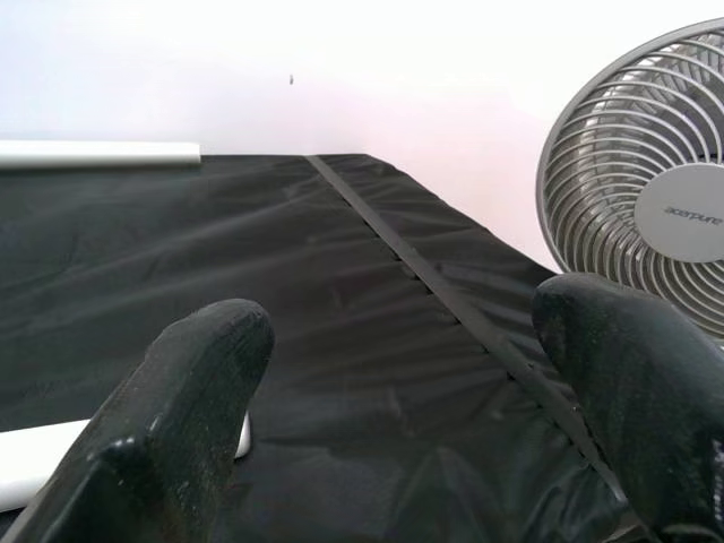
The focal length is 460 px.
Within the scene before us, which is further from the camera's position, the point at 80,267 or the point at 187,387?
the point at 80,267

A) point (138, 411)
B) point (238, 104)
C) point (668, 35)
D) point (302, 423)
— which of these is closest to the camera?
point (138, 411)

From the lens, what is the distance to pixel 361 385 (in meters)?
0.22

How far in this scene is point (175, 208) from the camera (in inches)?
16.60

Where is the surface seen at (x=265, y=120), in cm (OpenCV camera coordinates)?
(-12.7, -20.2, 62.9)

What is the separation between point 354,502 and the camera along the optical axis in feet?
0.55

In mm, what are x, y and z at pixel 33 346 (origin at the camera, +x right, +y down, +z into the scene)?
(-171, 43, 240)

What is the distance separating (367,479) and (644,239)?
0.28 meters

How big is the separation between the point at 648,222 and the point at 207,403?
35.7 cm

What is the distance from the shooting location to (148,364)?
0.07 m

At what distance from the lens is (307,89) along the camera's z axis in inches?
24.94

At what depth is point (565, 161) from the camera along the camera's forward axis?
0.37 m

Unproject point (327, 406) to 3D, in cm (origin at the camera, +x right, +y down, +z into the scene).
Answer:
(-1.4, 6.5, 21.0)

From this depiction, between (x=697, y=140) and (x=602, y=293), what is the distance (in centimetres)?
29.6

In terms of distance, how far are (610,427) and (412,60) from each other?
2.230ft

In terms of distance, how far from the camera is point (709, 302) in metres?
0.33

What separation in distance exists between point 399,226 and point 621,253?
184 mm

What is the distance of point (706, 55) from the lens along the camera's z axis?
0.29m

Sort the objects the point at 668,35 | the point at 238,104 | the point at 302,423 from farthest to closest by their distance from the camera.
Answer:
the point at 238,104
the point at 668,35
the point at 302,423

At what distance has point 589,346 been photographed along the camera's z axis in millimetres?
80

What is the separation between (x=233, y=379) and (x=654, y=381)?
65 millimetres

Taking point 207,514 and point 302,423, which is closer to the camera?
point 207,514
